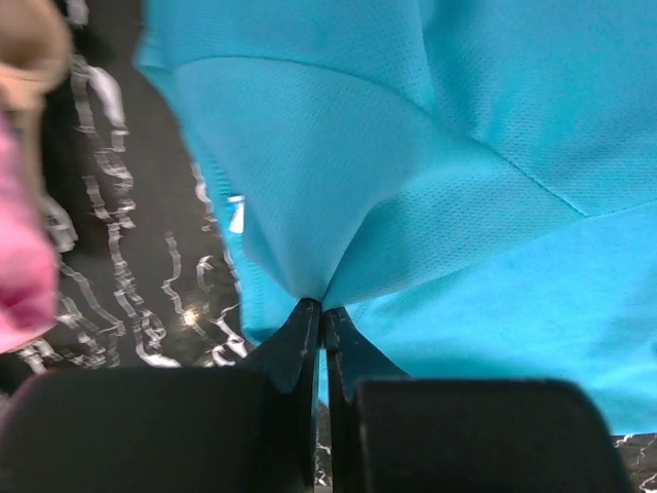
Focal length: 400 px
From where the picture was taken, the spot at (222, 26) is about 15.5 centimetres away.
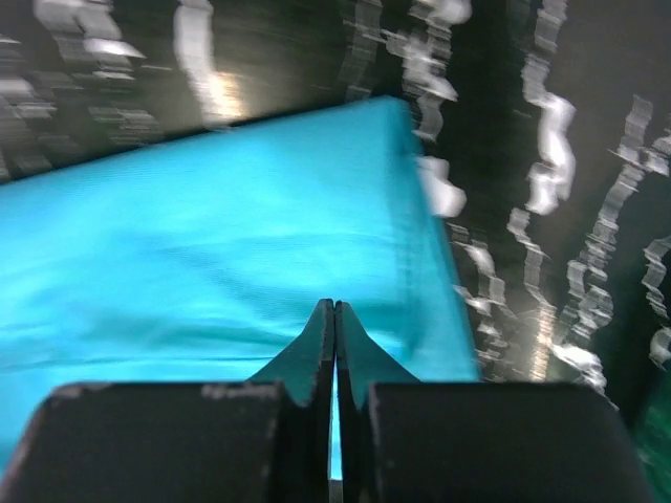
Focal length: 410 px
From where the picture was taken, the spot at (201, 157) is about 19.2 centimetres away.
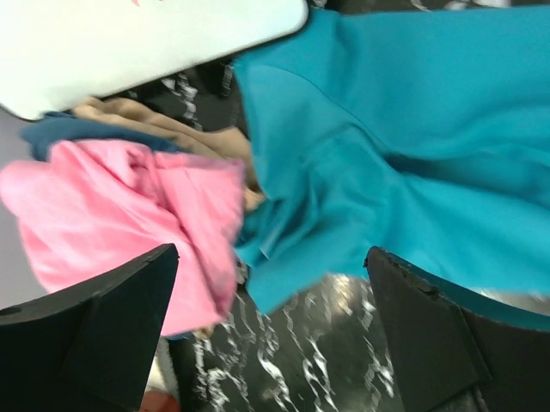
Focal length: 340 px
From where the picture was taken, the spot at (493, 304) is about 8.5 centimetres away.
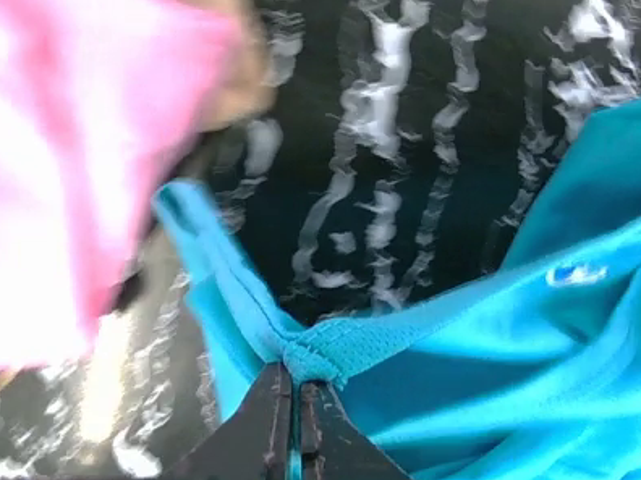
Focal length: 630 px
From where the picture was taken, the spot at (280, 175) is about 32.5 centimetres away.
